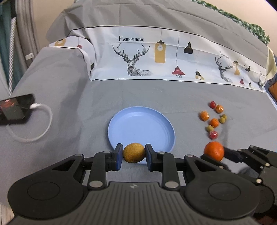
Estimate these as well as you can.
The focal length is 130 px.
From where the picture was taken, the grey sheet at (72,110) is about 34.5 cm away.
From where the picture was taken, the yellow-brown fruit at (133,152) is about 12.5 cm away.
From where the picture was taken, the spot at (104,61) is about 60.1 cm away.
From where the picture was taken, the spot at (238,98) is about 59.2 cm away.
